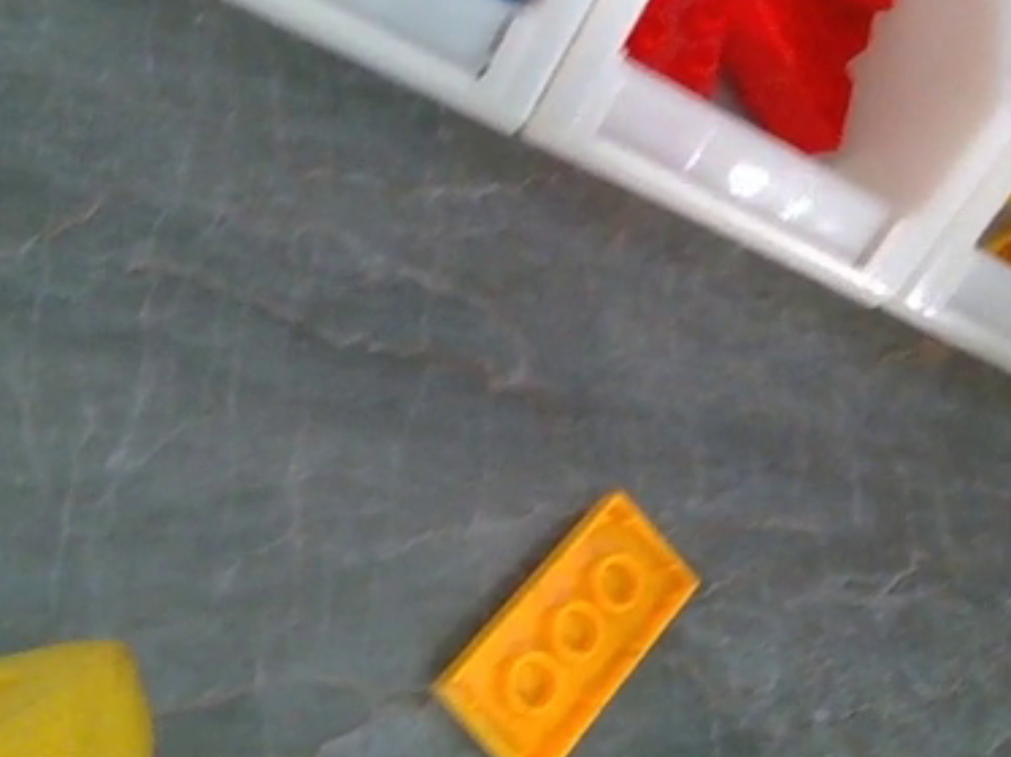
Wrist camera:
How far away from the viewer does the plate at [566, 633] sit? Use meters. 0.250 m.
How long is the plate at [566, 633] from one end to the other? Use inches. 2.6 in.
